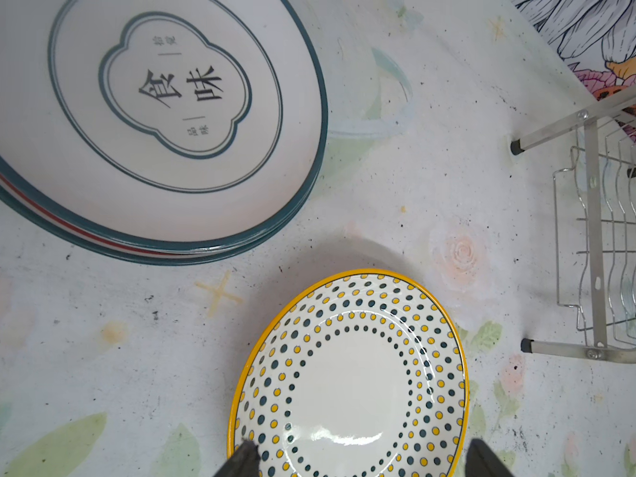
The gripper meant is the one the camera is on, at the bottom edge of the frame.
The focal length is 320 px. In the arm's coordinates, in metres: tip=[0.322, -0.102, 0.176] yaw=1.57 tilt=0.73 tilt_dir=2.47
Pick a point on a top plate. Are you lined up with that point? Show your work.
Top plate: pixel (147, 114)
Going straight down, the gripper lands at: (257, 376)
Error right in the picture ~ -0.067 m
Error up in the picture ~ 0.144 m
Picture right, in the arm's axes = (cos(yaw), sin(yaw)) = (cos(1.57), sin(1.57)) = (0.001, 1.000)
Picture up, in the arm's axes = (-sin(yaw), cos(yaw)) = (-1.000, 0.001)
Move = error right * picture right + error up * picture up = -0.067 * (0.001, 1.000) + 0.144 * (-1.000, 0.001) = (-0.144, -0.067) m
New position = tip + move = (0.322, -0.102) + (-0.144, -0.067) = (0.178, -0.169) m
Distance to move = sqrt((-0.144)**2 + (-0.067)**2) = 0.159 m
Lined up (within 0.02 m)? 0.159 >= 0.02, so no
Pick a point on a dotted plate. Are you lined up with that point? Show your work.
Dotted plate: pixel (352, 406)
Going straight down, the gripper lands at: (257, 376)
Error right in the picture ~ 0.083 m
Error up in the picture ~ -0.036 m
Picture right, in the arm's axes = (cos(yaw), sin(yaw)) = (cos(1.57), sin(1.57)) = (0.001, 1.000)
Picture up, in the arm's axes = (-sin(yaw), cos(yaw)) = (-1.000, 0.001)
Move = error right * picture right + error up * picture up = 0.083 * (0.001, 1.000) + (-0.036) * (-1.000, 0.001) = (0.036, 0.083) m
New position = tip + move = (0.322, -0.102) + (0.036, 0.083) = (0.358, -0.019) m
Distance to move = sqrt(0.036**2 + 0.083**2) = 0.090 m
Lined up (within 0.02 m)? 0.090 >= 0.02, so no
